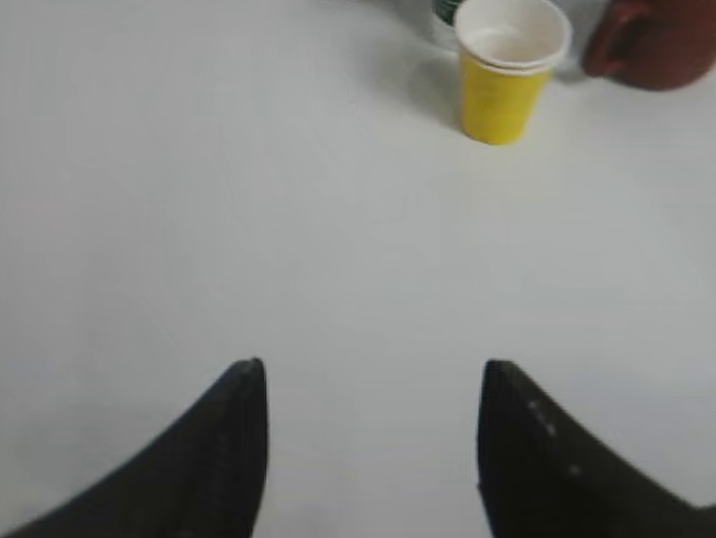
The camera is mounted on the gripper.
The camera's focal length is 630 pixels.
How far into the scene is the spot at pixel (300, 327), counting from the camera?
36.8 centimetres
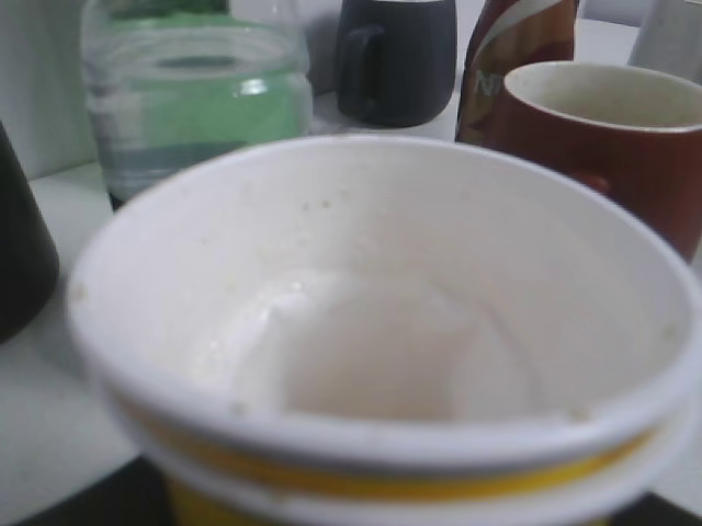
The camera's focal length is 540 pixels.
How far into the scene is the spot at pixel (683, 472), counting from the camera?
15.6 centimetres
